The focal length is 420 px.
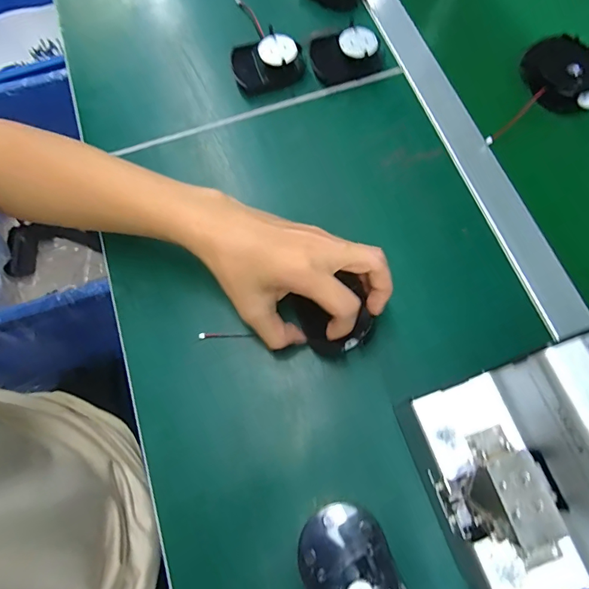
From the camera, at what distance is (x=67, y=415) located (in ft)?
1.482

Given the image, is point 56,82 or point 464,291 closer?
point 464,291

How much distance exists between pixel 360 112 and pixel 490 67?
971mm

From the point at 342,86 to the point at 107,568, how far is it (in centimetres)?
51.0

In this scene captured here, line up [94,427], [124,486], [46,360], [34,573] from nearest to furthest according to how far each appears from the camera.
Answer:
[34,573], [124,486], [94,427], [46,360]

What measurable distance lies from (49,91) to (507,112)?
3.846 ft

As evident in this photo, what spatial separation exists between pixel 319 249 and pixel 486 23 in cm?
113.1

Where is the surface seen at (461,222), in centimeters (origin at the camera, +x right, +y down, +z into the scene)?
(15.5, -6.7, 37.7)

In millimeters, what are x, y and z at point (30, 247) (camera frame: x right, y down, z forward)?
(-572, -102, 923)

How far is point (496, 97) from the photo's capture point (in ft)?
3.904

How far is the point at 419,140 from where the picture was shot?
1.354 feet

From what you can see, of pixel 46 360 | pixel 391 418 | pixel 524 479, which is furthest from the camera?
pixel 46 360

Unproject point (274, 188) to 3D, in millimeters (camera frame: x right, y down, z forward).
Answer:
(-20, -107, 415)

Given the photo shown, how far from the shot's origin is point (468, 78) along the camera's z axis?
46.76 inches

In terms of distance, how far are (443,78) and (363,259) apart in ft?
1.024

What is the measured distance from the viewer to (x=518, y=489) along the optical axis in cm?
21.7

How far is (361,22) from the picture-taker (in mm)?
443

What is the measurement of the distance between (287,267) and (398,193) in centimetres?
16.9

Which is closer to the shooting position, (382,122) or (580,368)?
(580,368)

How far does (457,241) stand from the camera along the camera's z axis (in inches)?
14.72

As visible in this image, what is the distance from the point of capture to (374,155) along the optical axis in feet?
1.348

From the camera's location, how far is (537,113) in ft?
3.566

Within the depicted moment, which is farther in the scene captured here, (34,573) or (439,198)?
(439,198)
